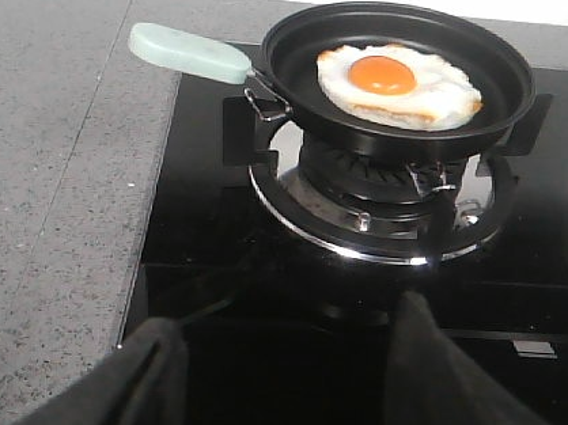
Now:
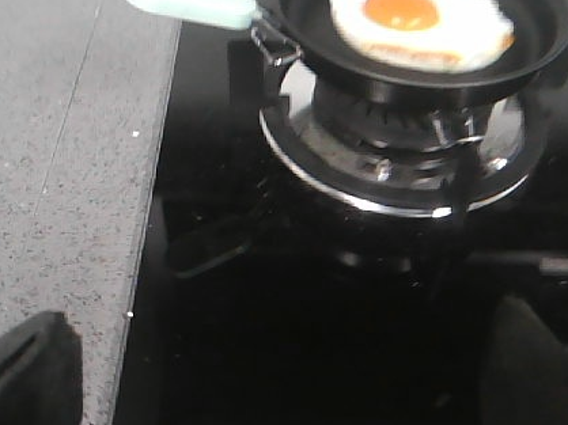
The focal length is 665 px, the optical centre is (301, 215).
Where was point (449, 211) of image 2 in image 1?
[423, 260]
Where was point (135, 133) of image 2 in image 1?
[130, 184]
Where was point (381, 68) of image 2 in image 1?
[363, 123]
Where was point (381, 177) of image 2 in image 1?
[361, 228]
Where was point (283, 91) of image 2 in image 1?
[272, 148]
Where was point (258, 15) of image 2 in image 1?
[252, 73]
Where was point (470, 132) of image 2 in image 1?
[444, 182]
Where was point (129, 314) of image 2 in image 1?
[119, 347]
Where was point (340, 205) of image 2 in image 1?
[322, 252]
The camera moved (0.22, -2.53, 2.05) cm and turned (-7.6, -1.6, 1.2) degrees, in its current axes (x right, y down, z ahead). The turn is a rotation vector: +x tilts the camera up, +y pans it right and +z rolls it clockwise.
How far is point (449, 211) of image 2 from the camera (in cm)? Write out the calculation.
In image 1: (423, 260)
Lens distortion: small
Without the rotation = (423, 260) rotated by (7.6, 1.6, -1.2) degrees = (442, 169)
Disparity in y = 169 - 211 = -42 px
Pixels from centre = 169 - 215 = -46 px
Depth = (focal length * move down - pixels from centre * move ahead) / disparity = (665 * (-2.53) - (-46) * 2.05) / (-42) = (-1682.45 - (-94.3)) / (-42) = -1588.15 / (-42) = 37.8 cm
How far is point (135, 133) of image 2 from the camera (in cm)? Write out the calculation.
In image 1: (130, 184)
Lens distortion: small
Without the rotation = (130, 184) rotated by (7.6, 1.6, -1.2) degrees = (146, 98)
Disparity in y = 98 - 133 = -35 px
Pixels from centre = 98 - 215 = -117 px
Depth = (focal length * move down - pixels from centre * move ahead) / disparity = (665 * (-2.53) - (-117) * 2.05) / (-35) = (-1682.45 - (-239.85)) / (-35) = -1442.6 / (-35) = 41.2 cm
